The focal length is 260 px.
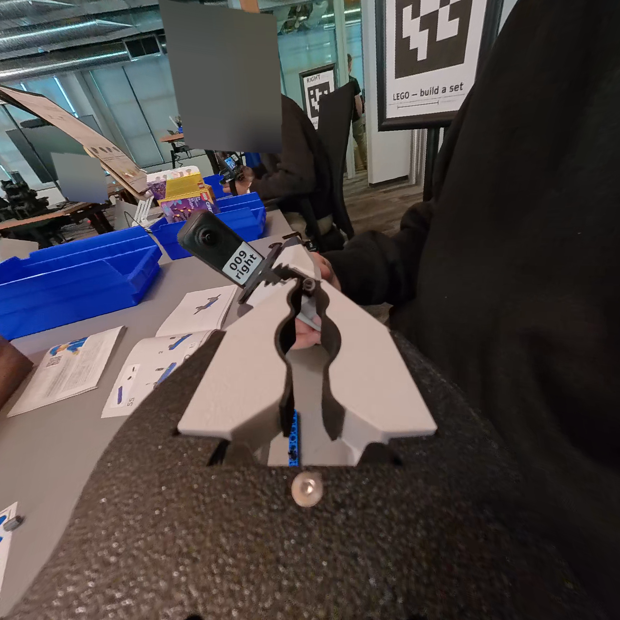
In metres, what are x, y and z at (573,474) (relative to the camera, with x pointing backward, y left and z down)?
(-0.156, -0.158, 0.099)

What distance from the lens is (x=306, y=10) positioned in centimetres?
415.3

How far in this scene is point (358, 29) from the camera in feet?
12.86

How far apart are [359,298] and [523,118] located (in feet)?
0.72

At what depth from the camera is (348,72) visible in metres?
3.75

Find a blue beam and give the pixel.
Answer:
[294, 436]

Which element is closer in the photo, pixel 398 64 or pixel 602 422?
pixel 602 422

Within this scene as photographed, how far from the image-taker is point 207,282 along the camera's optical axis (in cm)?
52.6

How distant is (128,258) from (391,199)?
10.491ft

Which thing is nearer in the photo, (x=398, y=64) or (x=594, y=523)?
(x=594, y=523)

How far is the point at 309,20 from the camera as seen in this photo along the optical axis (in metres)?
4.29

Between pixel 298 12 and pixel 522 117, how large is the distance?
6092mm

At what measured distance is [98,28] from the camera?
3.91 meters

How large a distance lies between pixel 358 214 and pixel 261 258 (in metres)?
2.92

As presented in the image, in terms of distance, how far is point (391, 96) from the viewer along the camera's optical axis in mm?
563

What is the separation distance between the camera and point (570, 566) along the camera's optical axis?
145 mm

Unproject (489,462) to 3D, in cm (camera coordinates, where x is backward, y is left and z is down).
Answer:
(-5.8, -4.0, 3.4)

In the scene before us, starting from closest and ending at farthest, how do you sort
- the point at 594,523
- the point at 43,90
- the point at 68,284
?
the point at 594,523 → the point at 68,284 → the point at 43,90
